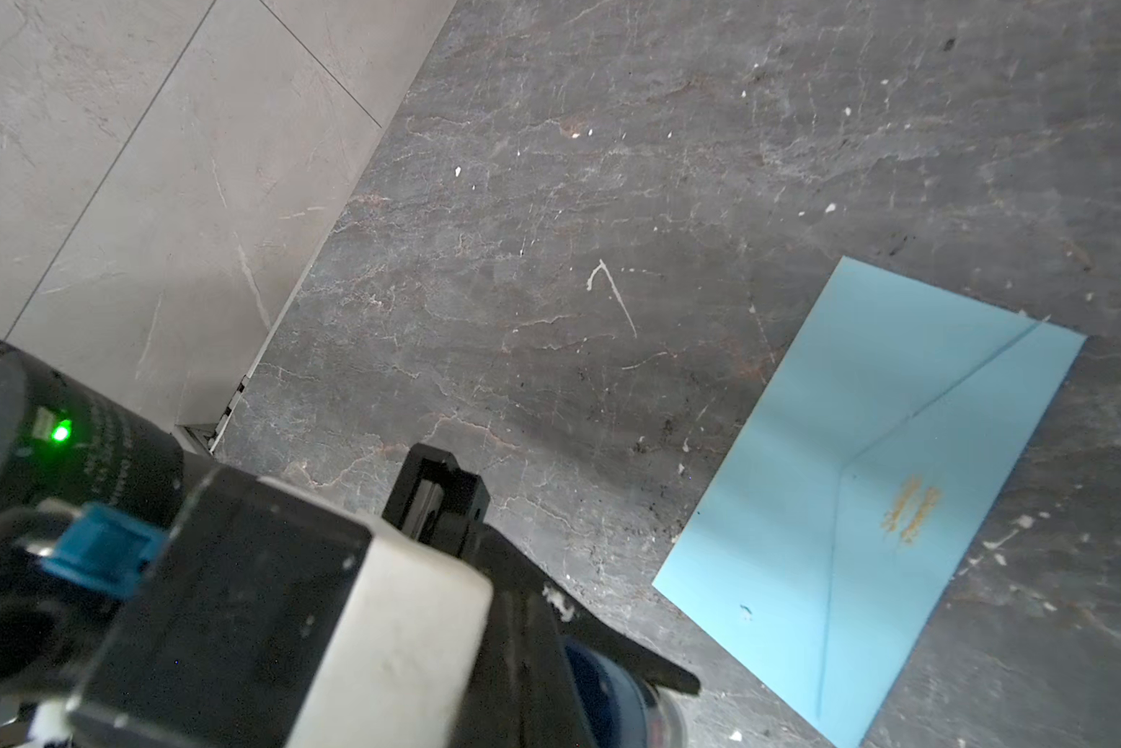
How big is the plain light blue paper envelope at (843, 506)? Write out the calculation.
Real size: about 21.9 cm
Edges: (752, 671), (960, 296)
Apparent size = sqrt((960 - 752)^2 + (671 - 296)^2) = 429 px
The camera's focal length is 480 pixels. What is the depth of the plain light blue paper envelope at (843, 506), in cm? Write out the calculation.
Depth = focal length * real size / apparent size = 480 * 21.9 / 429 = 24.5 cm
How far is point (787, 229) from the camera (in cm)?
32.0
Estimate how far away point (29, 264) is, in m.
0.453
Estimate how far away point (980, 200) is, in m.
0.275
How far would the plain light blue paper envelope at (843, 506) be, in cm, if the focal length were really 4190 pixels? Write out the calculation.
Depth = focal length * real size / apparent size = 4190 * 21.9 / 429 = 213.9 cm
